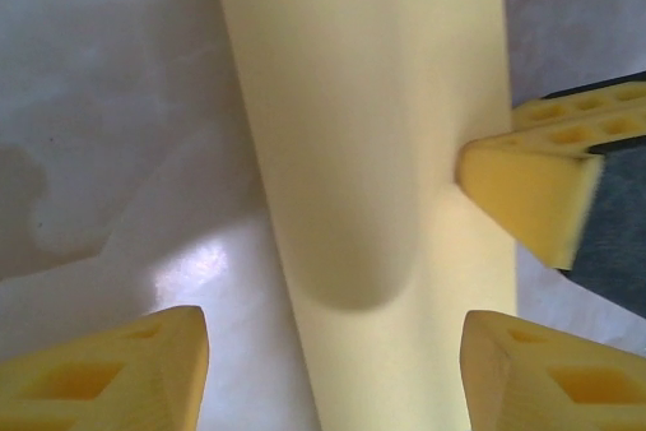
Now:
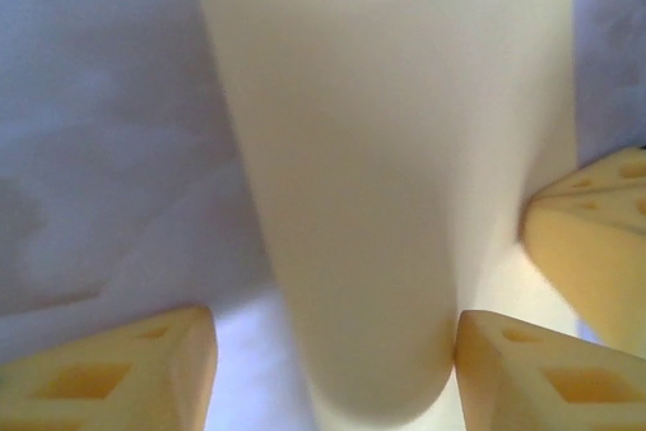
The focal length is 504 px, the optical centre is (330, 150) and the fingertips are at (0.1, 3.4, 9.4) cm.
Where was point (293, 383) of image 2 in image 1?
[281, 315]
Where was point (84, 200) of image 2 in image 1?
[82, 164]
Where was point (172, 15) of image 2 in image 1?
out of view
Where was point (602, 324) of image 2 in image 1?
[527, 234]
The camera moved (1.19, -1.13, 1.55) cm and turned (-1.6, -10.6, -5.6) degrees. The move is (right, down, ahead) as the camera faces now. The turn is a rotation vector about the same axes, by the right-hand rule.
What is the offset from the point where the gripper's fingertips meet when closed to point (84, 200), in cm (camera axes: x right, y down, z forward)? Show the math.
Match in image 1: (82, 164)
Lens distortion: small
With the camera's turn undone = (82, 164) rotated by (1.6, 10.6, 5.6) degrees = (190, 131)
Disparity in x = 190 - 84 = 106 px
Pixels from centre = 190 - 330 = -140 px
Depth = (focal length × move right - pixels from centre × move ahead) / disparity = (504 × 1.19 - (-140) × 1.55) / 106 = (599.76 - (-217)) / 106 = 816.76 / 106 = 7.7 cm
Right of the camera = (x - centre x) × depth / focal length = (84 - 330) × 7.7 / 504 = -3.8 cm
Down from the camera = (y - centre y) × depth / focal length = (200 - 150) × 7.7 / 504 = 0.8 cm
Offset = (right, down, depth) - fingertips = (-3.8, 0.8, 7.7) - (0.1, 3.4, 9.4) = (-3.9, -2.6, -1.7) cm
Between the fingers? no
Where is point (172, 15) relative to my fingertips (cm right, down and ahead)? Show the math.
Match in image 1: out of view, so can't triangulate
Depth ≈ 7.8 cm
Right of the camera = (x - centre x) × depth / focal length = (172 - 330) × 7.8 / 504 = -2.4 cm
Down from the camera = (y - centre y) × depth / focal length = (15 - 150) × 7.8 / 504 = -2.1 cm
Offset = (right, down, depth) - fingertips = (-2.4, -2.1, 7.8) - (0.1, 3.4, 9.4) = (-2.5, -5.5, -1.6) cm
Between the fingers? no
